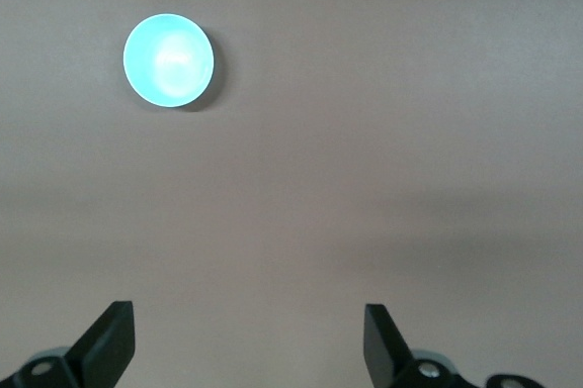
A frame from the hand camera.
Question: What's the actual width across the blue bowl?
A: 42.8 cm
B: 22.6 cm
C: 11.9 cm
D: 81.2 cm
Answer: C

